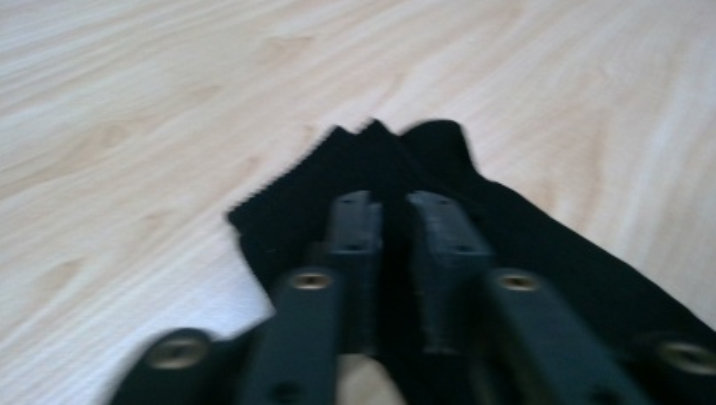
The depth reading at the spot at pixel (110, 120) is 0.191 m.
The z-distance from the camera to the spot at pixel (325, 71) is 0.216 m.
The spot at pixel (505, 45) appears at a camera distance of 0.234 m.
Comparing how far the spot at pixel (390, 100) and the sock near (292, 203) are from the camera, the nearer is the sock near (292, 203).
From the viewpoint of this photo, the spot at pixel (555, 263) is 0.139 m away.
